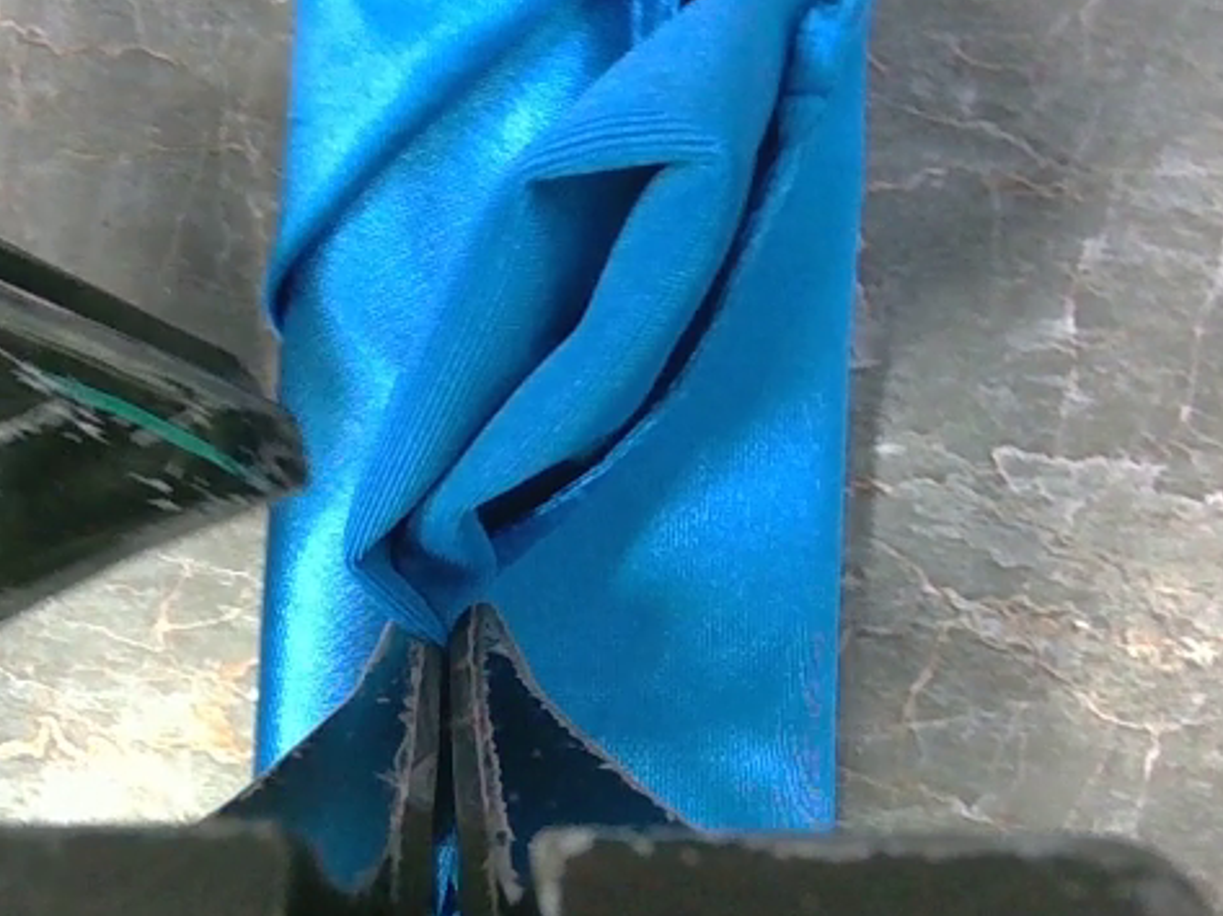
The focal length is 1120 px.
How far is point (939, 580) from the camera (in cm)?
16.0
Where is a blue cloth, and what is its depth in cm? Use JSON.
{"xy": [562, 270], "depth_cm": 14.8}
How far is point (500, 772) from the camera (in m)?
0.088
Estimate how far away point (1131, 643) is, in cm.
15.0
